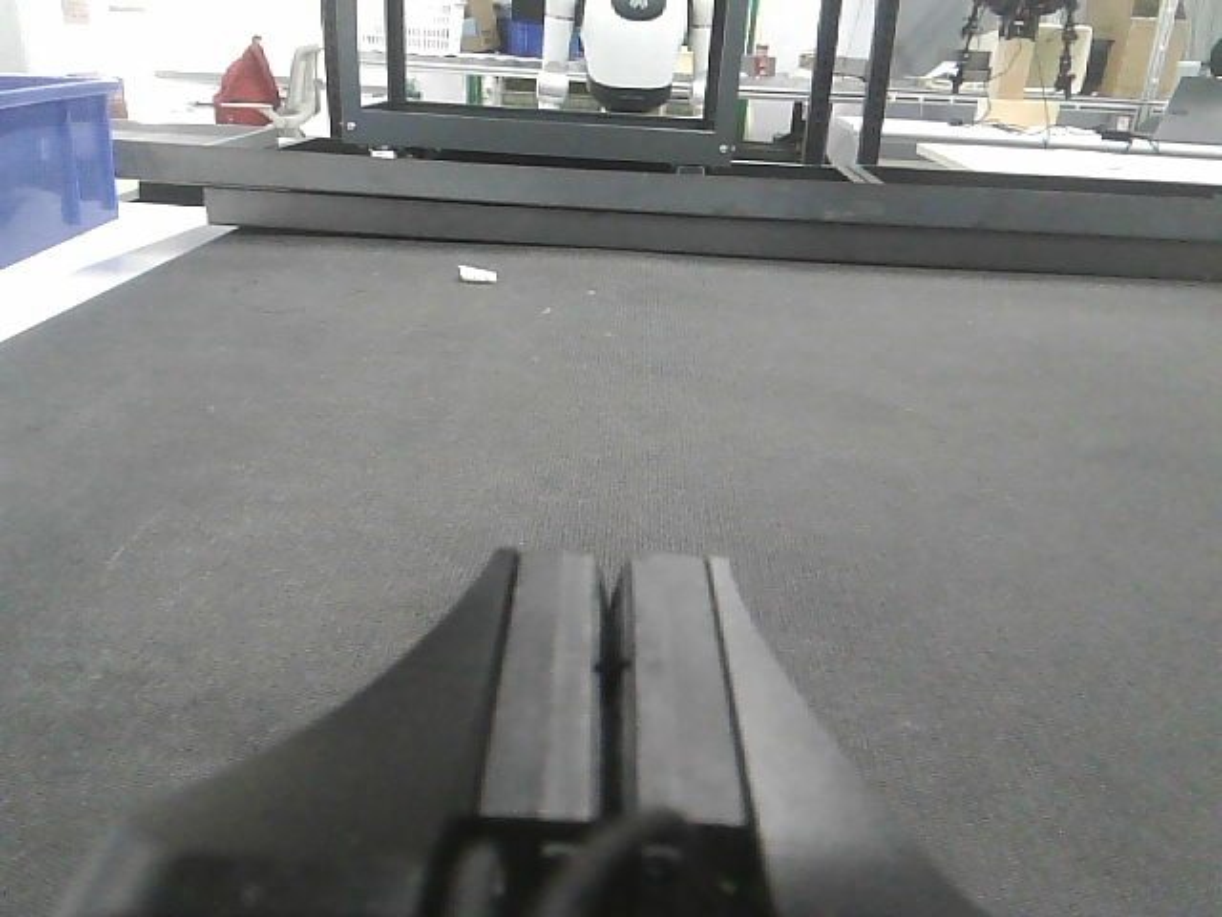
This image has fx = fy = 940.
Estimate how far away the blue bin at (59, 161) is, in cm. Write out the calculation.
Actual size ≈ 14.8 cm
Edge pixels: (59, 77), (59, 243)
Apparent size = 243 - 77 = 166 px
Depth = focal length * actual size / apparent size = 940 * 14.8 / 166 = 83.8 cm
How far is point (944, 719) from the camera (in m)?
0.323
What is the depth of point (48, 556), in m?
0.389
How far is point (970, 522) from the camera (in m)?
0.457
